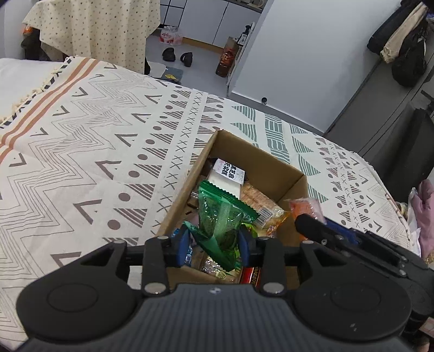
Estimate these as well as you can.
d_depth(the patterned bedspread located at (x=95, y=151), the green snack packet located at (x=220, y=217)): 7 inches.
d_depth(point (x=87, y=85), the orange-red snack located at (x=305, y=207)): 10 inches.
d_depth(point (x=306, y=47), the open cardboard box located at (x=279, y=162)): 31 inches.
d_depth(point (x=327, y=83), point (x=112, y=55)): 27 inches.
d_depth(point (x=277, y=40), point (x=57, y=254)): 35 inches.
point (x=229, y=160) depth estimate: 12 inches.
